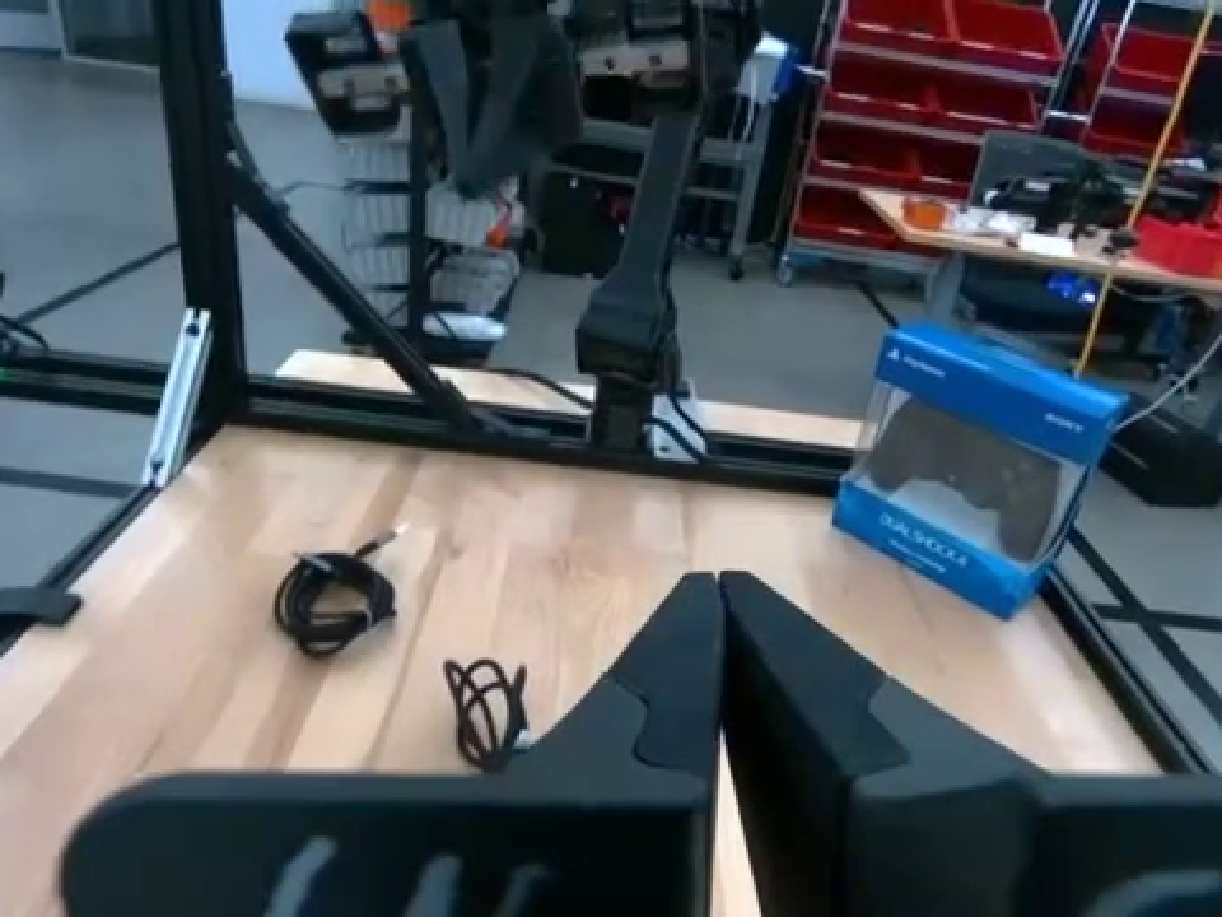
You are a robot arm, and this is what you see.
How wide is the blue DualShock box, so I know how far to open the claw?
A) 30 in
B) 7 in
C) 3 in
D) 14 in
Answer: B
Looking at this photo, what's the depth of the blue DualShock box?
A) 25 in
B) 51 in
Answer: A
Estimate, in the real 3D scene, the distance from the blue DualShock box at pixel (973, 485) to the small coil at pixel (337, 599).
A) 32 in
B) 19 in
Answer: B
